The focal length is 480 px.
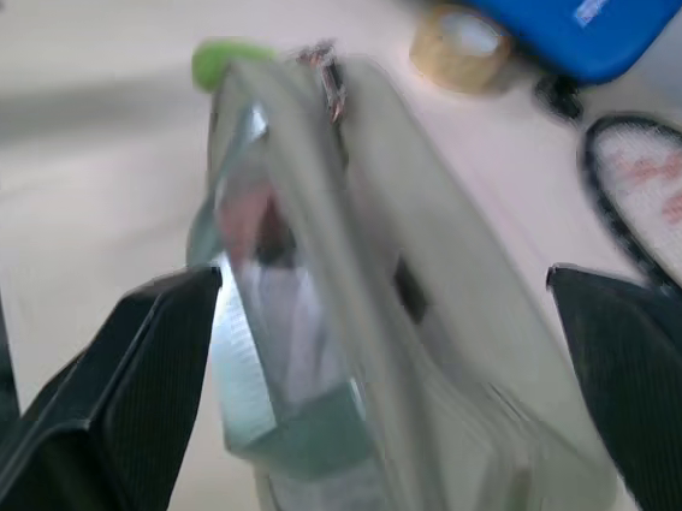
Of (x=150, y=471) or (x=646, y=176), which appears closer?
(x=150, y=471)

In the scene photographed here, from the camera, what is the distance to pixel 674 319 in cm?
7.1

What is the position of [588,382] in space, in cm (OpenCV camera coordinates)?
(4.6, 2.3, 8.7)

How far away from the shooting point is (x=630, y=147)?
1.728 feet

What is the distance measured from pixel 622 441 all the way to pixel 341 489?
0.384 feet

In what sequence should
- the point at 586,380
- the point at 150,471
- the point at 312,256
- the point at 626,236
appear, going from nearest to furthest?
the point at 150,471
the point at 586,380
the point at 312,256
the point at 626,236

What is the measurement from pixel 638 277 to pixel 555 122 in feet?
0.674

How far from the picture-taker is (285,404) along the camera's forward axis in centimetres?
17.5

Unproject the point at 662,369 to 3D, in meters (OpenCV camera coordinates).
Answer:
(0.046, 0.016, 0.067)

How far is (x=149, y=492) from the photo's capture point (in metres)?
0.067

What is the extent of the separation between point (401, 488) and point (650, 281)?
371 millimetres

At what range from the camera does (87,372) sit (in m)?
0.063

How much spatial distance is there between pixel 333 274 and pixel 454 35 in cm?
44.8

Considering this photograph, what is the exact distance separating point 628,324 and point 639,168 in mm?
516

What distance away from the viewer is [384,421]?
0.139 m

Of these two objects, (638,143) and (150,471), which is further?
(638,143)

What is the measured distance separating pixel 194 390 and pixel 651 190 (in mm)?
534

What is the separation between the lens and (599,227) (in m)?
0.438

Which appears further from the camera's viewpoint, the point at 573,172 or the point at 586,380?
the point at 573,172

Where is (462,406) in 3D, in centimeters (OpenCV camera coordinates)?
(3.8, 4.8, 15.0)

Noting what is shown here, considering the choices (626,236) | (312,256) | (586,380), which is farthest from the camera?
(626,236)

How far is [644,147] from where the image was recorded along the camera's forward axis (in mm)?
532

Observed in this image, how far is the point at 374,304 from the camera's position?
0.518 feet
